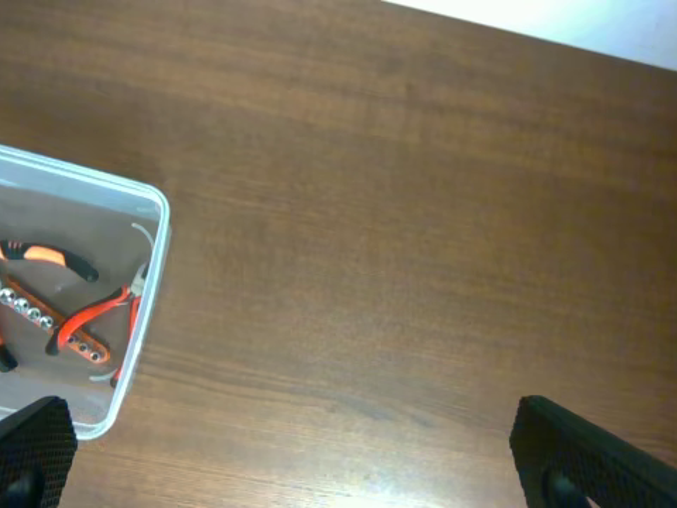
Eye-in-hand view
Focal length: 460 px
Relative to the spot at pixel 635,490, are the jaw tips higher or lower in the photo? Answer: higher
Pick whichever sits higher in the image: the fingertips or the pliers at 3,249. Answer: the pliers at 3,249
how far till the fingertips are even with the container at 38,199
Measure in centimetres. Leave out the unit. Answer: 33.1
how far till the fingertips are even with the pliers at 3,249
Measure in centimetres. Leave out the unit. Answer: 29.7
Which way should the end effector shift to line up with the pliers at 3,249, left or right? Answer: left
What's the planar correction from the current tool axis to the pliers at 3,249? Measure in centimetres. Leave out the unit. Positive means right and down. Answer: (-25.5, 9.5)
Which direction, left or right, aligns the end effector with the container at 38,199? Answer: left
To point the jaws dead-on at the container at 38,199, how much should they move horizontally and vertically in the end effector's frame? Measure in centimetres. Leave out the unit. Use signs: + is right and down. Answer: (-23.2, 6.0)
